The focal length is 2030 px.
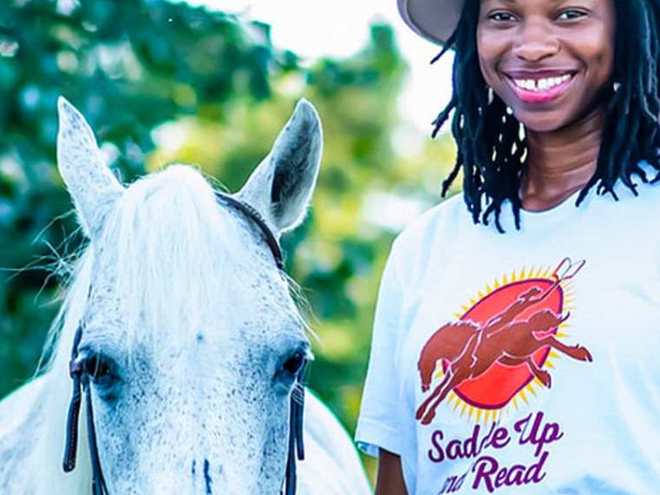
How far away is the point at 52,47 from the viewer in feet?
23.6

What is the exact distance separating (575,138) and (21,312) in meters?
4.78

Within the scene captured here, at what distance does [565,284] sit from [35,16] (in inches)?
185

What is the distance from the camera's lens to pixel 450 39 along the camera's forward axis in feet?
10.9

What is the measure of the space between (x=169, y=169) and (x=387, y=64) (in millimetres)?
5141

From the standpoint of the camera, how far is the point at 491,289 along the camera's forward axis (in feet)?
9.78

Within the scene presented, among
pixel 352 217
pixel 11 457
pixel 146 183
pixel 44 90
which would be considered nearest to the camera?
pixel 146 183

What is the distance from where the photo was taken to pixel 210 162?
2172 cm

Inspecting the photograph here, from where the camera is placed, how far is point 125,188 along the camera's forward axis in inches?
139

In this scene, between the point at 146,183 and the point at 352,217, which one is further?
the point at 352,217

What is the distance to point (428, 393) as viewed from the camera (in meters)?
3.02

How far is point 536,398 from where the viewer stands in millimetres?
2841

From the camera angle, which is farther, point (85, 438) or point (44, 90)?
point (44, 90)

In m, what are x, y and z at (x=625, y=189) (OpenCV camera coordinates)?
(0.43, -0.08, 2.94)

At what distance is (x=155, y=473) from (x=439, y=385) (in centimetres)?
44

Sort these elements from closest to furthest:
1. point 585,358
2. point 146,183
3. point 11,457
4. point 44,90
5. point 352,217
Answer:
point 585,358 < point 146,183 < point 11,457 < point 44,90 < point 352,217

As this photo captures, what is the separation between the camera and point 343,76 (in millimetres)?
7567

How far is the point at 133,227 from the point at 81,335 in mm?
190

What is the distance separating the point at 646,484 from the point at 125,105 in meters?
4.43

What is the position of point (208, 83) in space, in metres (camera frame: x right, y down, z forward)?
(-0.45, -0.62, 7.68)

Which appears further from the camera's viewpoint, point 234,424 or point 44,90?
point 44,90

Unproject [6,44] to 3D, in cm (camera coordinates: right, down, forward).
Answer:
(-116, -73, 737)

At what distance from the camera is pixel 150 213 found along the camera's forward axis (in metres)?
3.27
